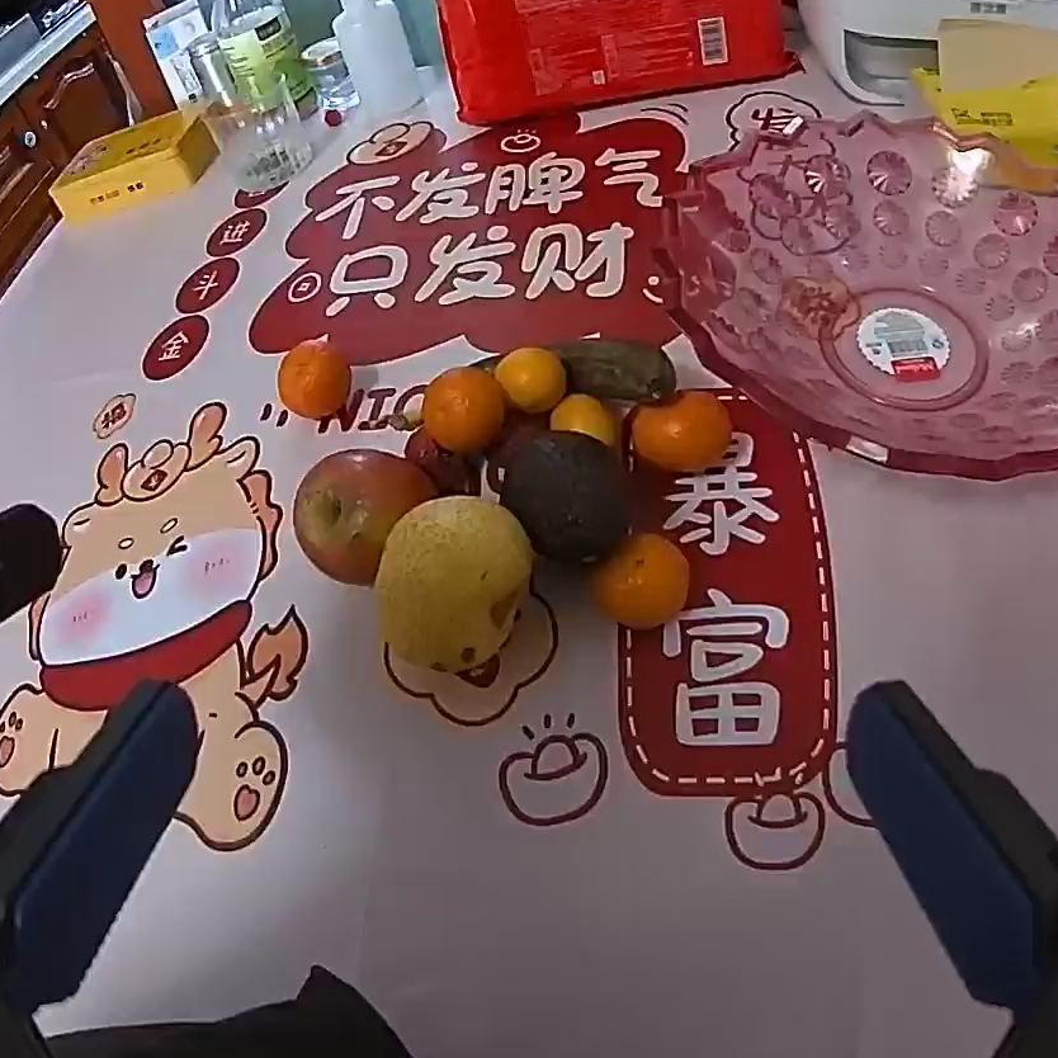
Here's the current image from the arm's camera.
**Suppose the image is rotated 180 degrees. Which of the yellow tissue pack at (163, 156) or the apple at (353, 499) would end up nearer the top edge?**
the apple

**Splitting the image with a vertical line between the avocado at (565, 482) and the apple, is the avocado in the right or left part?**
right

**Which border of the image, right or left, is nearer to the bowl at (910, 293)?**
right

**Which should a helper touch first if told to work through the objects from left to right in this photo, the avocado or the yellow tissue pack?**
the yellow tissue pack

**Seen from in front of a backlit sign showing this photo, does the apple appear to the left or right of the yellow tissue pack?**
right

**If the bowl at (910, 293) swapped spots with whatever lies at the centre of the frame, would the bowl at (910, 293) head right or left?**
left

